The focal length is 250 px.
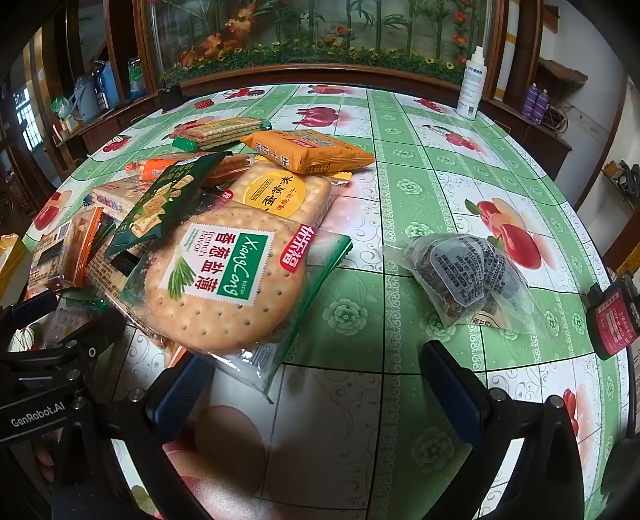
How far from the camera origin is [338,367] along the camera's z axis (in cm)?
10.6

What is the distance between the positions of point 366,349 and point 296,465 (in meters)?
0.063

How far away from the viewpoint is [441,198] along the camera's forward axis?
0.182m

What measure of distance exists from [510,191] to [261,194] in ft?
0.859

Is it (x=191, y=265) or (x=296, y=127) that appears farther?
(x=296, y=127)

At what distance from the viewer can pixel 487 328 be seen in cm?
11.4

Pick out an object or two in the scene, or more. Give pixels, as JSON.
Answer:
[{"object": "white spray bottle", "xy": [472, 83]}]

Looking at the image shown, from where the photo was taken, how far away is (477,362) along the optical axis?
4.06 inches

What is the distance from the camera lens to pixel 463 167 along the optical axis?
8.66 inches

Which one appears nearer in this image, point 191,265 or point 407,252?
point 191,265

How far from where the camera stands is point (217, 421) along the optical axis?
89 mm

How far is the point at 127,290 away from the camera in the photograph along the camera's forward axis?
0.096m

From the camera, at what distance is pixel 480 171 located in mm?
221

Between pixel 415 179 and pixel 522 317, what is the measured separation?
15.0 cm

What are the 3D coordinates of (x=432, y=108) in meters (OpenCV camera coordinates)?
(0.225, -0.317, 0.367)

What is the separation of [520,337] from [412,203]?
0.126 meters

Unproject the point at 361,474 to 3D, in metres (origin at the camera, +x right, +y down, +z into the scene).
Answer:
(0.018, 0.086, 0.076)

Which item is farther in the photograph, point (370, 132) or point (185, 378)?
point (370, 132)
